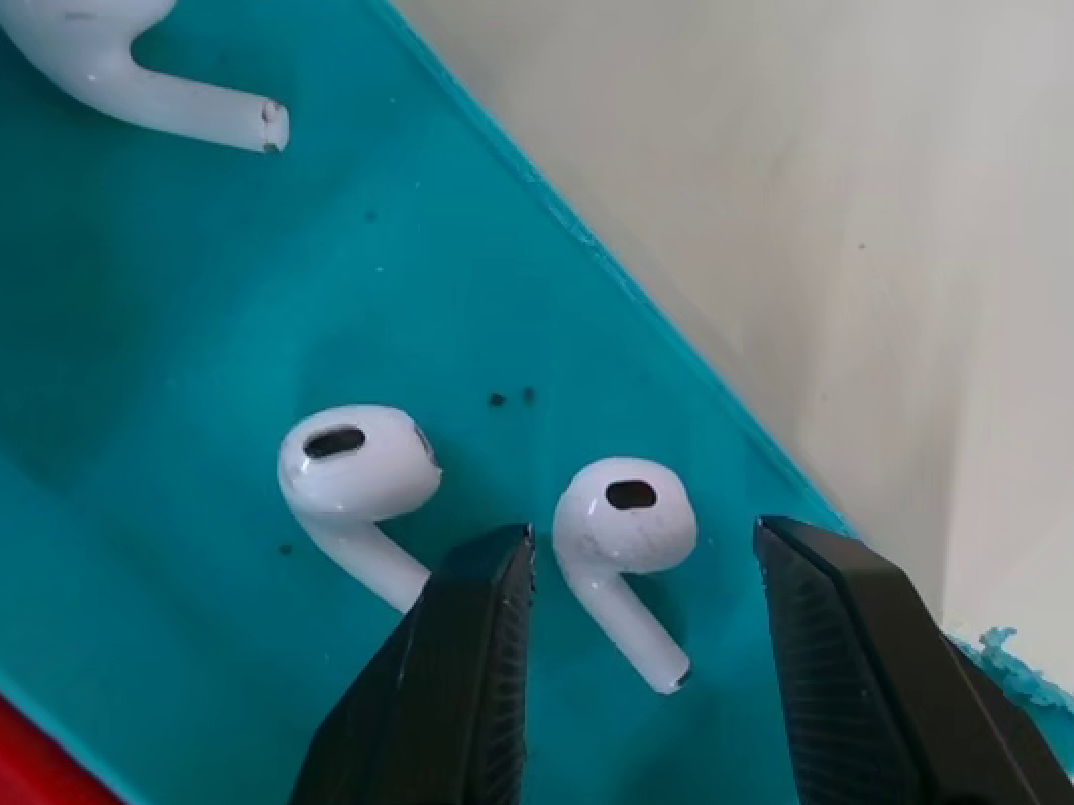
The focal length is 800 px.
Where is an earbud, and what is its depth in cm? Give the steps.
Location: (358, 465)
Edges: (320, 548), (426, 443)
Size in the image = sqrt((426 - 320)^2 + (548 - 443)^2) = 149 px
Physical size ≈ 1.8 cm
Distance = focal length * physical size / size in the image = 800 * 1.8 / 149 = 9.7 cm
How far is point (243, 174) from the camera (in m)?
0.10
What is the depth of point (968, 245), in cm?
13.1
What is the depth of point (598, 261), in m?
0.12
